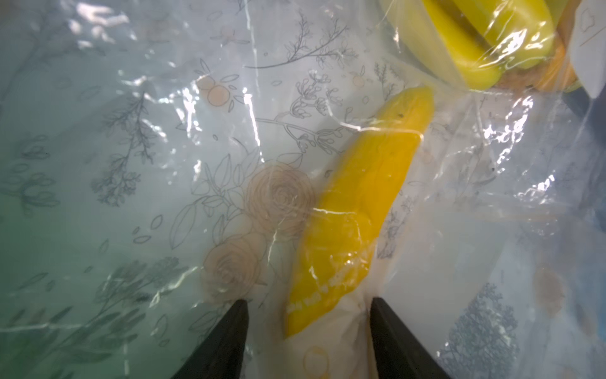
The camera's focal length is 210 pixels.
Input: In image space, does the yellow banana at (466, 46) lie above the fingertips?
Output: yes
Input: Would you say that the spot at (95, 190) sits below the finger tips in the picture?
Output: no
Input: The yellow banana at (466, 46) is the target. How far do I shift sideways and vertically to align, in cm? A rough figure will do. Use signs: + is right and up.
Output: 11, 10
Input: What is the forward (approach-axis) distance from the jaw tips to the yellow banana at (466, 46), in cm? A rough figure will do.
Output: 10
